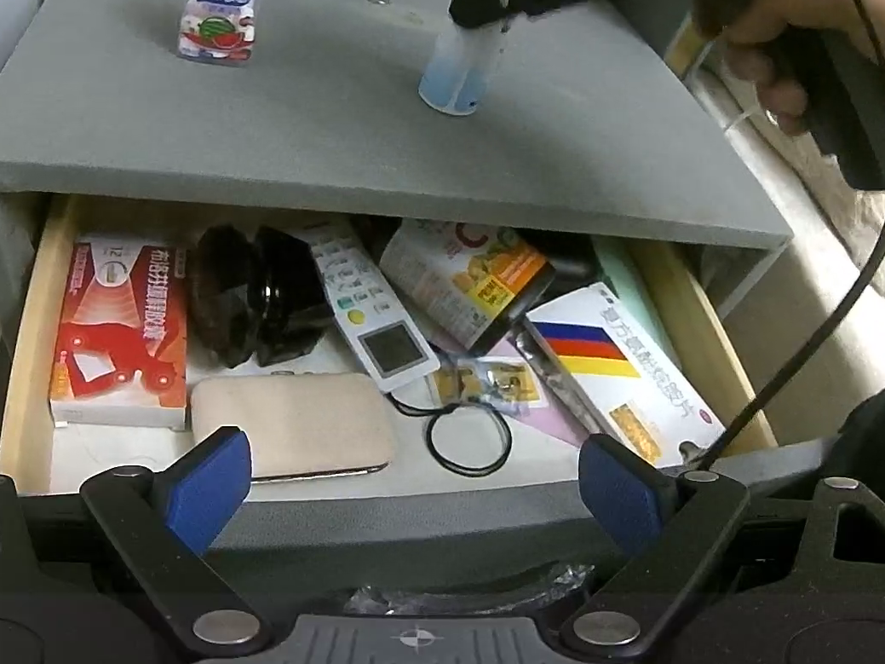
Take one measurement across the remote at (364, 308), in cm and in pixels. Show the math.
Actual size ≈ 11.3 cm
Edges: (311, 229), (413, 381)
Size in pixels = √((413 - 311)² + (381 - 229)²) = 183 px
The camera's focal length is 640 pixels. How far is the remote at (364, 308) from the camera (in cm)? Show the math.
Depth = focal length · actual size / size in pixels = 640 · 11.3 / 183 = 39.5 cm
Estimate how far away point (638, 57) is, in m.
0.482
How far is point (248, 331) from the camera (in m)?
0.315
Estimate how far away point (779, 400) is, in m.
0.431
